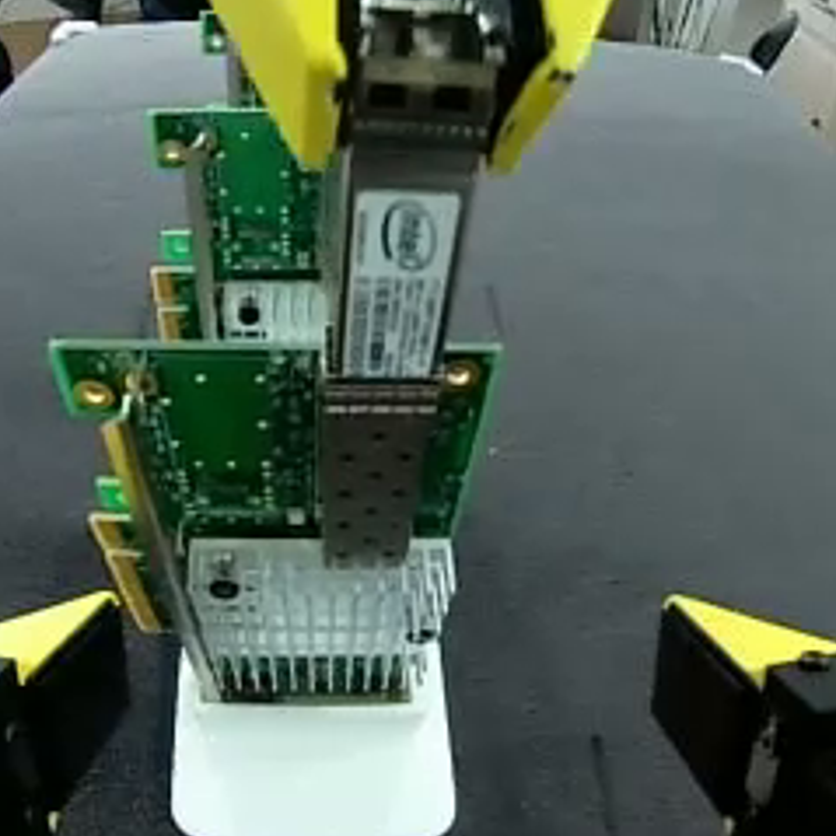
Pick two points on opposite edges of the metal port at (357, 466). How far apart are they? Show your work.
True size ≈ 1.4 cm
Edges: (320, 465), (421, 470)
Size in the image = √((421 - 320)² + (470 - 465)²) = 101 px
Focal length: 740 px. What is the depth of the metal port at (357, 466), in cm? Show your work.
Depth = focal length · true size / size in the image = 740 · 1.4 / 101 = 10.3 cm
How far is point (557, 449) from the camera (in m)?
0.284
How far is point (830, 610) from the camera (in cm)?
22.8
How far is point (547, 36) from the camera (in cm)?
7.1
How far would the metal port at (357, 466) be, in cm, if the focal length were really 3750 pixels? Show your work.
Depth = focal length · true size / size in the image = 3750 · 1.4 / 101 = 52.0 cm
